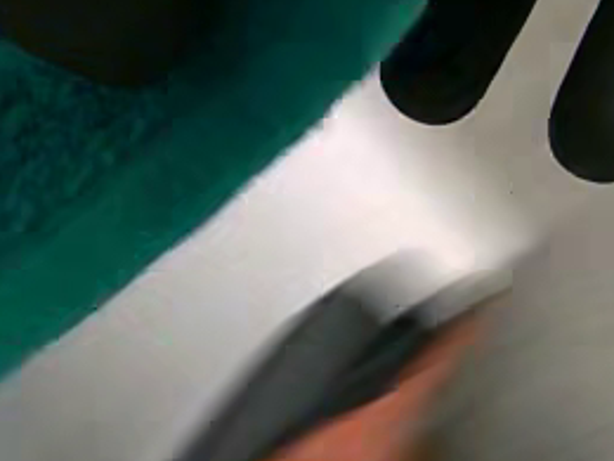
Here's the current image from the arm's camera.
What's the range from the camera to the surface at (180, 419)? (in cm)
37.5 cm.
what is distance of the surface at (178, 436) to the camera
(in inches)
14.6 in.
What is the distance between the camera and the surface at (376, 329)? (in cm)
39.5 cm.
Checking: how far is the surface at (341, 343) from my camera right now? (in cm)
38.4 cm.
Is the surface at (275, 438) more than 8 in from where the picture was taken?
Yes.
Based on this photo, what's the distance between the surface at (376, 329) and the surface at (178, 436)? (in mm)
91 mm.
